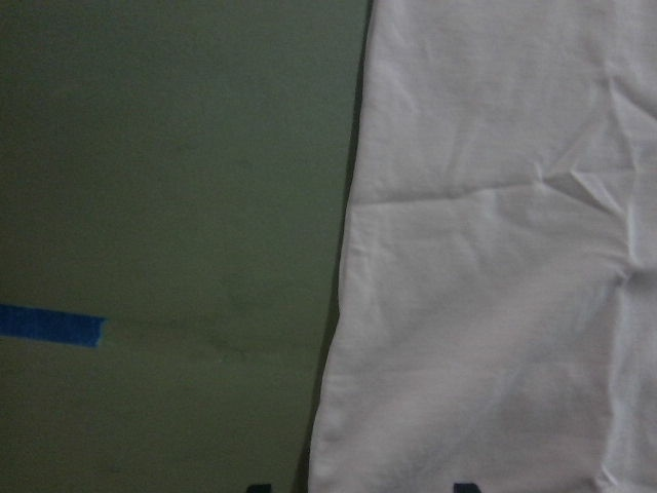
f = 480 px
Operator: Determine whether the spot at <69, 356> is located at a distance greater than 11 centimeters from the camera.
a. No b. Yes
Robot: b. Yes
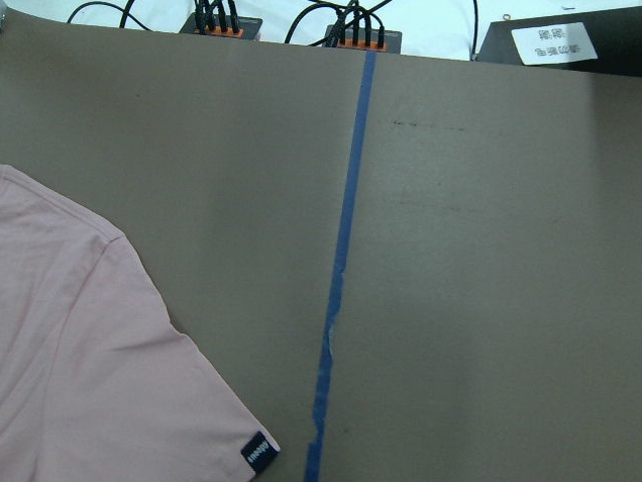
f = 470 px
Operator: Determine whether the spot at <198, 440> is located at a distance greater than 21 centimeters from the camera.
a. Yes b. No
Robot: a. Yes
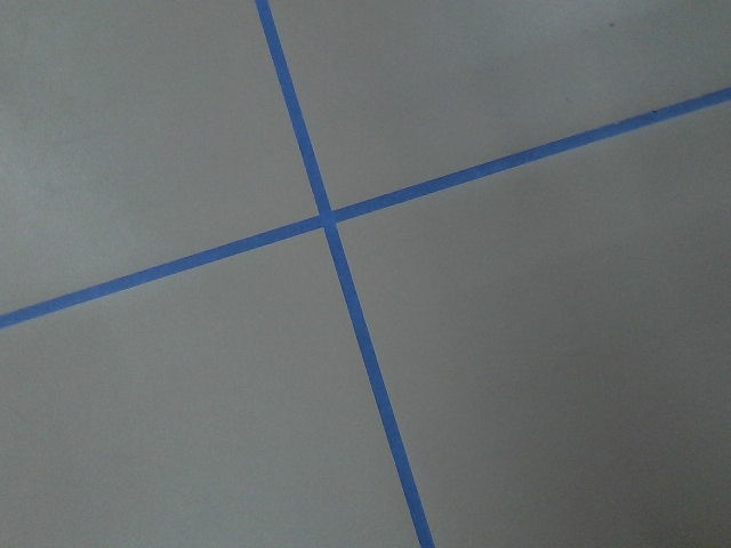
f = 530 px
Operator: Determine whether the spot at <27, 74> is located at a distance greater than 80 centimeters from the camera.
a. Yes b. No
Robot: b. No
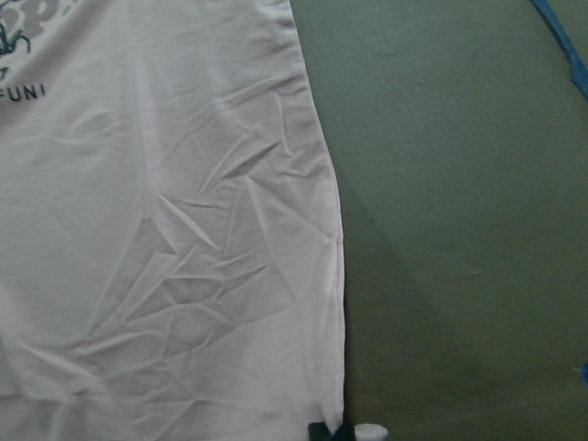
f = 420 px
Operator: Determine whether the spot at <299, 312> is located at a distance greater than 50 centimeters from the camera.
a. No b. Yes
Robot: a. No
